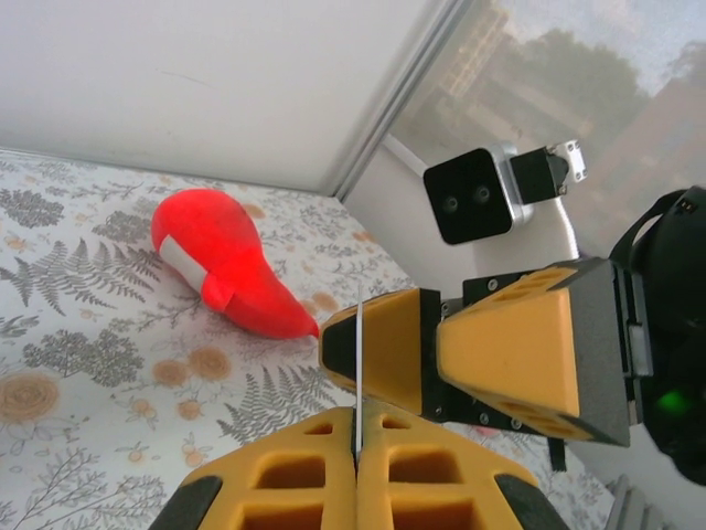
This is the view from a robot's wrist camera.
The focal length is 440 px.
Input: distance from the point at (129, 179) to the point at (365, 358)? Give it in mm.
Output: 520 millimetres.
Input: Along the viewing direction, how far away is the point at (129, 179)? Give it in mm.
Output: 576 millimetres.
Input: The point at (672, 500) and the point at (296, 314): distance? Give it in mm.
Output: 648 millimetres.
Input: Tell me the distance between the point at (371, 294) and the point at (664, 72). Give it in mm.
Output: 551 millimetres.
